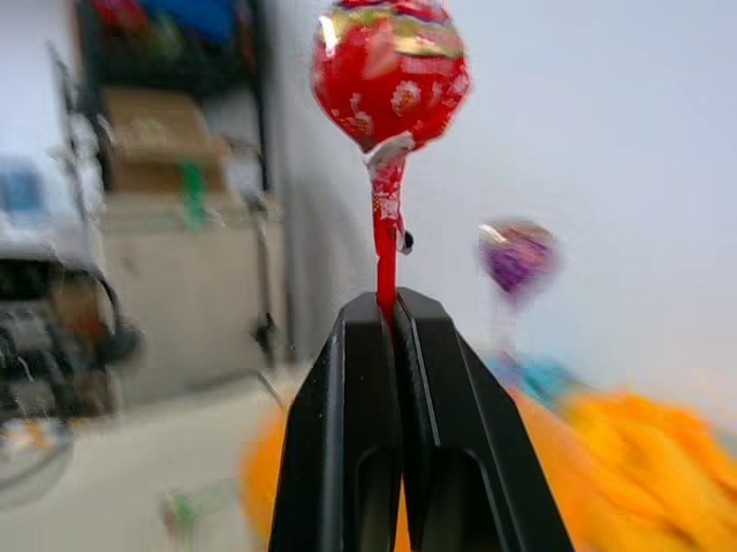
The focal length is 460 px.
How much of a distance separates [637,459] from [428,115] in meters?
0.453

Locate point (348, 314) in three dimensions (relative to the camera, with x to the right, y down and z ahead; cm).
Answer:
(-0.2, 0.7, 7.9)

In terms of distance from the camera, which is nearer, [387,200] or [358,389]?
[358,389]

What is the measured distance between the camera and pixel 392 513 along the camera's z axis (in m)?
0.061

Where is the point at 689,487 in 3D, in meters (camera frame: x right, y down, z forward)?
(0.279, 0.181, 0.380)

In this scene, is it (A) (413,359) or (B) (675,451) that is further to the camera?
(B) (675,451)

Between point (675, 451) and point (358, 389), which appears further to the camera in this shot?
point (675, 451)

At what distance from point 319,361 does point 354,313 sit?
0.012 metres

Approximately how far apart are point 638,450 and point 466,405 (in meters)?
0.463

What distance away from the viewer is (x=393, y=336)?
0.083 meters

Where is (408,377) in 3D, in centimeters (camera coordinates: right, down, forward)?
(0.7, 1.6, 6.9)

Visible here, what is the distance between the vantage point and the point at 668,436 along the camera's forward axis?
44.2 cm

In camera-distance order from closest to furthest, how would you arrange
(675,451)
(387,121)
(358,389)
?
(358,389) → (387,121) → (675,451)

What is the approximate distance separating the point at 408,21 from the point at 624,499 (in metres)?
0.428

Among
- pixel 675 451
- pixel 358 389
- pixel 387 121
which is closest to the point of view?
pixel 358 389

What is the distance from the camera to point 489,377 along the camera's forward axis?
0.225ft

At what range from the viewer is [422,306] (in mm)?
82

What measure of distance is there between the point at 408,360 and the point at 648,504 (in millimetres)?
414

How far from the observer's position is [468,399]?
2.52 inches

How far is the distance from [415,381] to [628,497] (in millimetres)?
414

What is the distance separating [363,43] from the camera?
86mm

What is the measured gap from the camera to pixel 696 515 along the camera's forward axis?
0.357 metres

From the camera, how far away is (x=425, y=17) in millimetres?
91
